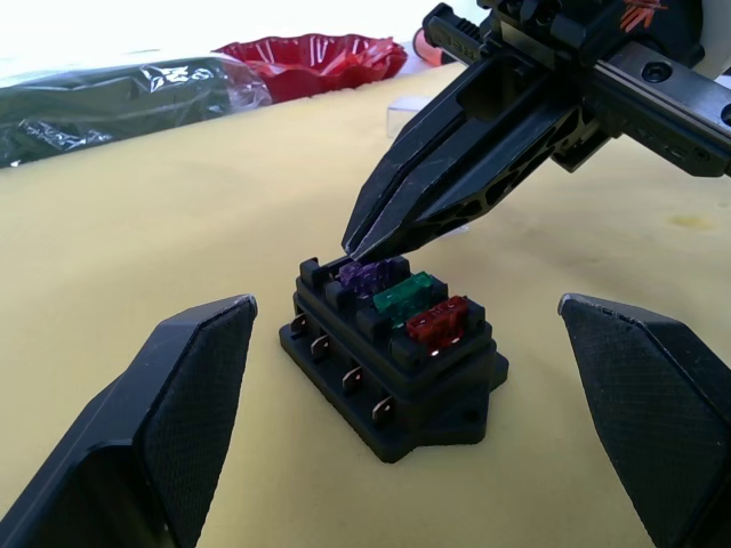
farther from camera: the spot at x=286, y=476 than the spot at x=587, y=258?
A: Yes
B: No
B
farther from camera: the spot at x=633, y=263 than the small black slotted fuse box at x=393, y=364?
A: Yes
B: No
A
farther from camera: the spot at x=433, y=440 than the spot at x=635, y=332?
A: No
B: Yes
B
Along the viewing direction, how far away is the spot at x=331, y=464?
A: 131 mm
B: 273 mm
C: 62 mm
D: 30 mm
A
What is the distance between the camera and the spot at x=370, y=512?
A: 427 mm
B: 118 mm
C: 224 mm
B
